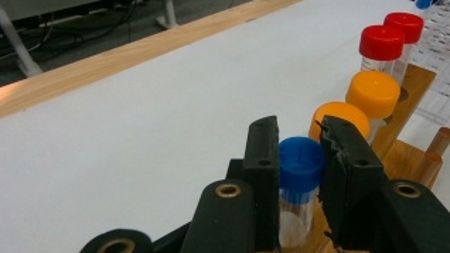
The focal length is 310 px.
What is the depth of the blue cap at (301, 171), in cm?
9.4
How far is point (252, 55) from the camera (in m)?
0.398
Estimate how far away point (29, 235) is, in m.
0.206
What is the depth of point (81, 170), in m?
0.249
